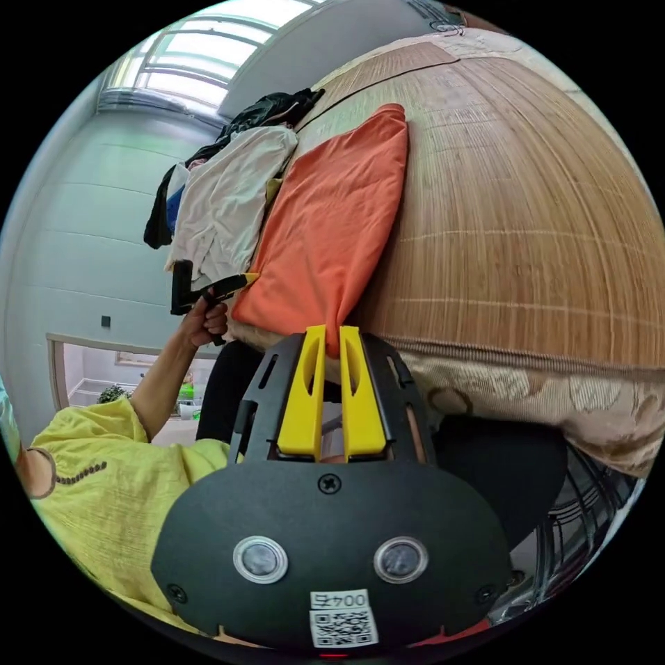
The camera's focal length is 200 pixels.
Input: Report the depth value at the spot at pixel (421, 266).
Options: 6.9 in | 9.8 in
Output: 6.9 in
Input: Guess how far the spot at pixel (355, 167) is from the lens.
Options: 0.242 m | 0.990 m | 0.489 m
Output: 0.242 m
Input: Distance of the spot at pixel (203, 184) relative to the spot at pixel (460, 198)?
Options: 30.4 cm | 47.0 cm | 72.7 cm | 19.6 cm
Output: 72.7 cm
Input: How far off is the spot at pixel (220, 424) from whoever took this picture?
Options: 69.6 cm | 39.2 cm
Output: 39.2 cm
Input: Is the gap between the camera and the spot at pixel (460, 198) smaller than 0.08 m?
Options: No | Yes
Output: No
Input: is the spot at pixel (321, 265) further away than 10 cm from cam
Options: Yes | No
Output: Yes
